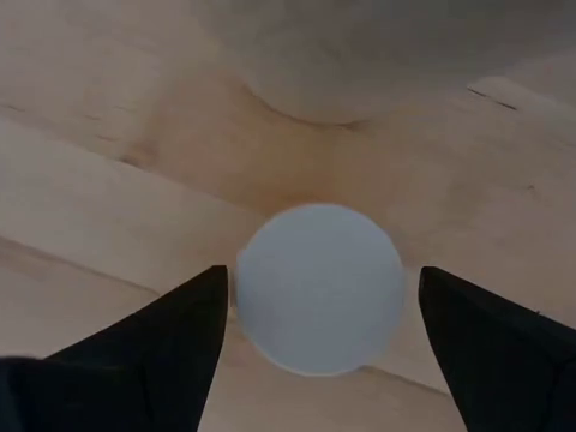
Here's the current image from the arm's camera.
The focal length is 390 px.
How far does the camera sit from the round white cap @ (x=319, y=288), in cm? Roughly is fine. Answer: It's roughly 10 centimeters from the lens.
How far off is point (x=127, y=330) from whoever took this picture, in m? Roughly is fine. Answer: Estimated at 0.07 meters.
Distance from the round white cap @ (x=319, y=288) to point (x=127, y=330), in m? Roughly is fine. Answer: They're about 0.05 meters apart.
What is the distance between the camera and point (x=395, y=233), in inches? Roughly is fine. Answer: It's about 7 inches away.
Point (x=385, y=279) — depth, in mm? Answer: Roughly 98 millimeters from the viewpoint.
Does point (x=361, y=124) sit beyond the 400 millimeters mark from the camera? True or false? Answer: false
